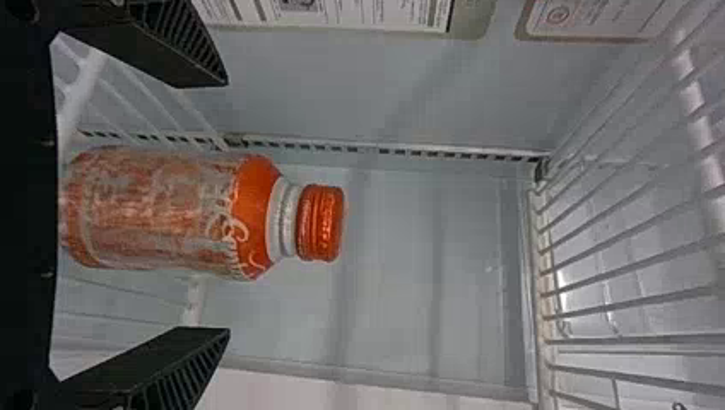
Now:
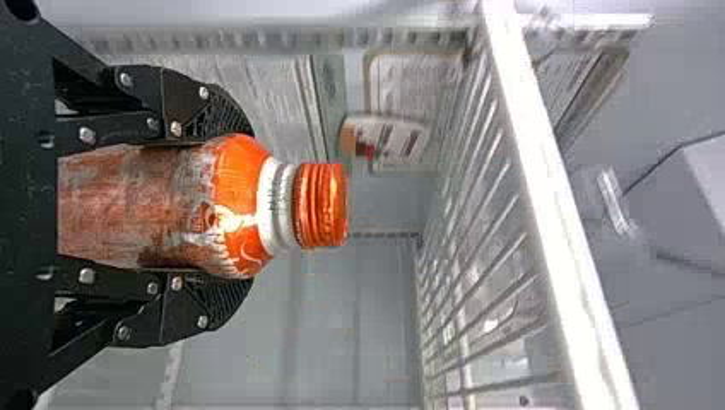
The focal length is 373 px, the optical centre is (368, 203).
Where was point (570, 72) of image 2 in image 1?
out of view
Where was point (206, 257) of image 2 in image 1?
moved
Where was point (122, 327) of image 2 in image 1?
on the gripper
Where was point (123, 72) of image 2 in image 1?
moved
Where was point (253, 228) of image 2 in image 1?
moved
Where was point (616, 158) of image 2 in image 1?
out of view
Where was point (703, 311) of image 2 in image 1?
out of view
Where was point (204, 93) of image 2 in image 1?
out of view
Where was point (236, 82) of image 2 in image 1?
out of view
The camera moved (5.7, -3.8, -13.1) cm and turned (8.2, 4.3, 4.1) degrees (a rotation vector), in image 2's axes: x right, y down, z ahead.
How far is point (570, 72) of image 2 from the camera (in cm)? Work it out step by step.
Match in image 1: out of view, so can't triangulate
Depth by eye: about 24.1 cm
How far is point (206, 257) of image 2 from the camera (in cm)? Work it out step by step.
Match in image 1: it moved, so can't triangulate
Depth by eye: about 12.8 cm
